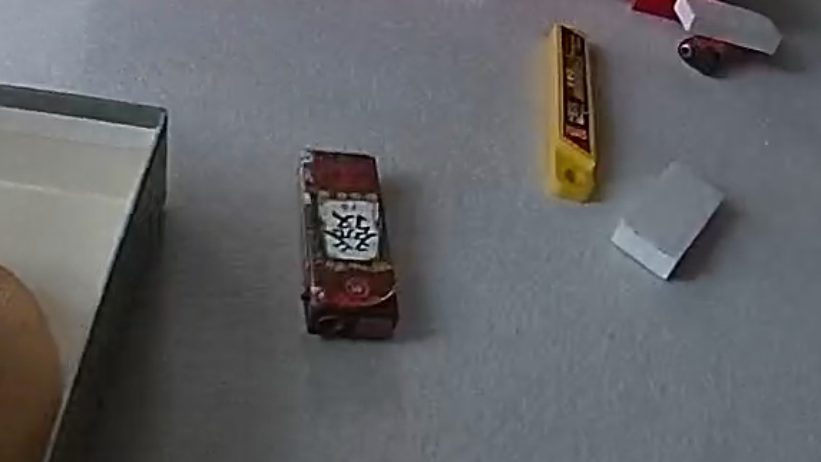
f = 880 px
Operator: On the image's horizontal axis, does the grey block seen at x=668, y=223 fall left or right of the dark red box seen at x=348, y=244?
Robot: Right
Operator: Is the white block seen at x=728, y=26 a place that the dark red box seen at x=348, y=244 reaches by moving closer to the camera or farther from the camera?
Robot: Farther
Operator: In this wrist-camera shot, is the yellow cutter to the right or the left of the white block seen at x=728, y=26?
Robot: Left
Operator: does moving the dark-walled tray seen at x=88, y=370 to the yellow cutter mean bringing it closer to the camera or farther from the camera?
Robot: Farther
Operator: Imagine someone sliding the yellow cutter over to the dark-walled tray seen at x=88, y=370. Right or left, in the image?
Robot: Left
